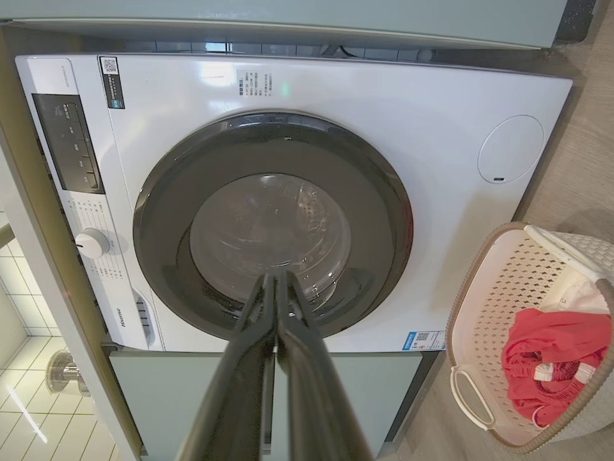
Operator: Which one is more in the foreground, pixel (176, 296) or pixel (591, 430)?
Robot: Pixel (591, 430)
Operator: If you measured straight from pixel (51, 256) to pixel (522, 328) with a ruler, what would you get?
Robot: 81.6 cm
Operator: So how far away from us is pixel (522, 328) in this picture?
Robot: 50.0 cm
